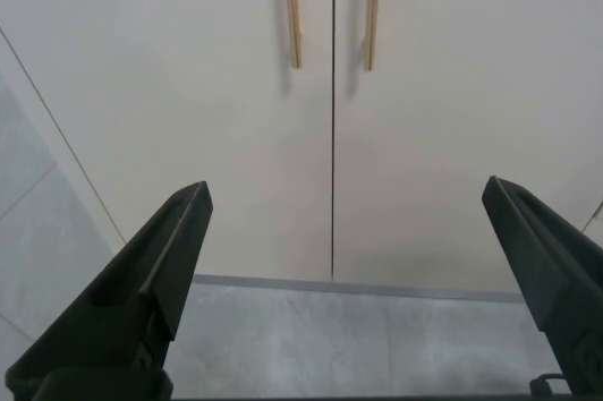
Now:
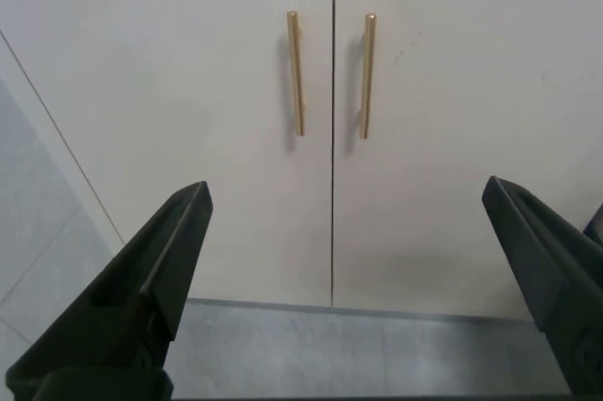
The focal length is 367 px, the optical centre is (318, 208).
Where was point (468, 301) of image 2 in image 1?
[480, 274]
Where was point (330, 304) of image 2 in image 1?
[330, 278]
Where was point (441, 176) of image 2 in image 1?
[454, 121]
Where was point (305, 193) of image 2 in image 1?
[302, 144]
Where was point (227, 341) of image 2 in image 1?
[219, 320]
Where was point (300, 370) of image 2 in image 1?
[298, 351]
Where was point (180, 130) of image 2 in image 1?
[162, 68]
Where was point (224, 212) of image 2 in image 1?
[214, 169]
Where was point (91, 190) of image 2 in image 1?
[67, 145]
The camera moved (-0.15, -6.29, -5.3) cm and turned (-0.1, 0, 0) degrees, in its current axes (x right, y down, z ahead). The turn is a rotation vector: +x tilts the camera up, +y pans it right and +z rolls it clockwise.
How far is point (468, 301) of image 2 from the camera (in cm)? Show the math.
Same point in image 1: (480, 274)
Lens distortion: small
With the camera's turn undone = (480, 274) rotated by (0.1, 0, 0) degrees = (480, 273)
Disparity in y = 273 - 301 = -28 px
Pixels from centre = 273 - 208 = 65 px
Depth = (focal length * move down - pixels from centre * move ahead) / disparity = (367 * (-6.29) - 65 * (-5.3)) / (-28) = (-2308.43 - (-344.5)) / (-28) = -1963.93 / (-28) = 70.1 cm
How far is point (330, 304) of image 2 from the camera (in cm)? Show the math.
Same point in image 1: (330, 278)
Lens distortion: small
With the camera's turn undone = (330, 278) rotated by (0.1, 0, 0) degrees = (330, 277)
Disparity in y = 277 - 304 = -27 px
Pixels from centre = 277 - 208 = 69 px
Depth = (focal length * move down - pixels from centre * move ahead) / disparity = (367 * (-6.29) - 69 * (-5.3)) / (-27) = (-2308.43 - (-365.7)) / (-27) = -1942.73 / (-27) = 72.0 cm
